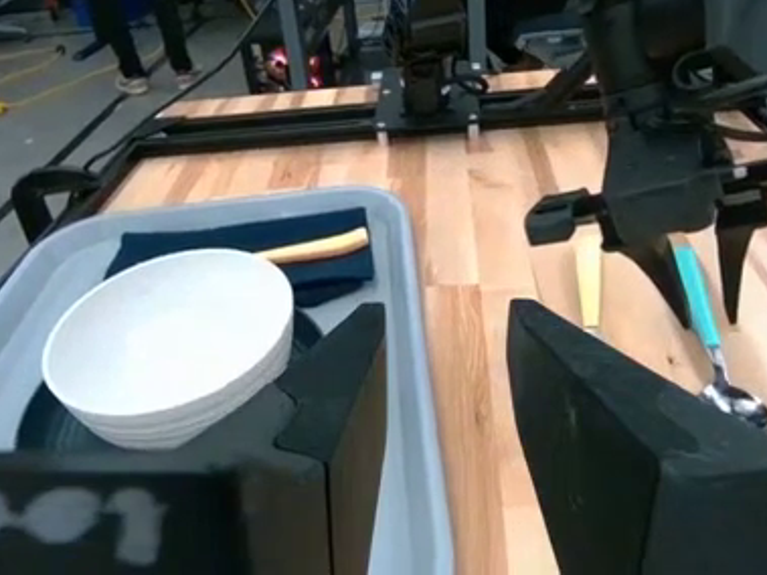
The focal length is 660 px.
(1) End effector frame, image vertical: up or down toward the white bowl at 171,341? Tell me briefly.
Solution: Direction: down.
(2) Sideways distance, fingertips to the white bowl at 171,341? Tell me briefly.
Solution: About 6.4 inches to the left.
